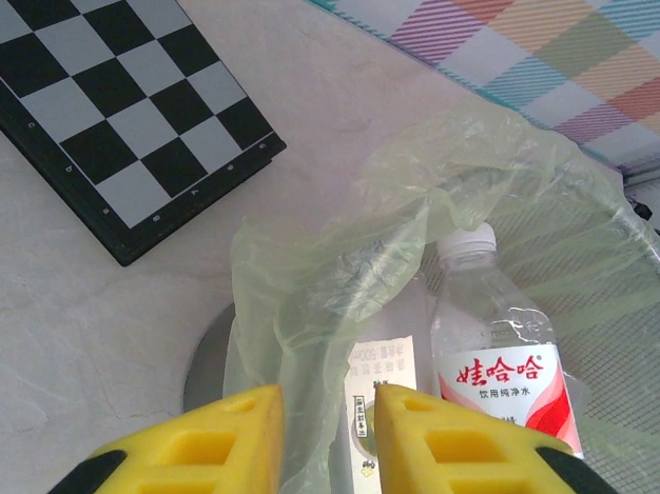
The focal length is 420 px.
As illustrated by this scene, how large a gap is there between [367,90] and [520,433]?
50.4 cm

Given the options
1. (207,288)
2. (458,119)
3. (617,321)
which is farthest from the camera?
(207,288)

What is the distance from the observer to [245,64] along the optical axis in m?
0.441

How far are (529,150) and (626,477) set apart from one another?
23.2 centimetres

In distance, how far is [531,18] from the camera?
20.20 inches

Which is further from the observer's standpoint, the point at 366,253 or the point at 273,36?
the point at 273,36

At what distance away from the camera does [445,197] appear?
0.144m

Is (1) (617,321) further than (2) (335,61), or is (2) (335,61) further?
(2) (335,61)

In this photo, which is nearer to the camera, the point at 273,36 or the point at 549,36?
the point at 273,36

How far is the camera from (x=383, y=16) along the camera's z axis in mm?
532

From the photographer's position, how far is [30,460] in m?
0.296

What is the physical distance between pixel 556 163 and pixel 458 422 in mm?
143

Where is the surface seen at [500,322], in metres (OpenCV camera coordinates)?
(0.081, 0.036, 0.197)

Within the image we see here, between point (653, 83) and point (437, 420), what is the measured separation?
2.438ft

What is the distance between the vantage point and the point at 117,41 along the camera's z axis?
33.9 cm

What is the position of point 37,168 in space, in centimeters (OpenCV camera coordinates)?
(-23.5, -6.4, 32.8)

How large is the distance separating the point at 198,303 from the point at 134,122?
0.163 metres

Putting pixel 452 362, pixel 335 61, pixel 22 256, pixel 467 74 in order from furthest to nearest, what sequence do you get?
pixel 467 74 → pixel 335 61 → pixel 22 256 → pixel 452 362

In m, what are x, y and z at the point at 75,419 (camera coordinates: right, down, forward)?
(-0.196, 0.133, 0.313)

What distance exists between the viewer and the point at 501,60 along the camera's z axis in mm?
584

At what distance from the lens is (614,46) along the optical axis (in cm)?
54.4

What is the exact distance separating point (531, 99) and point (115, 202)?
62.4 cm

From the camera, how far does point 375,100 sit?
0.521 metres
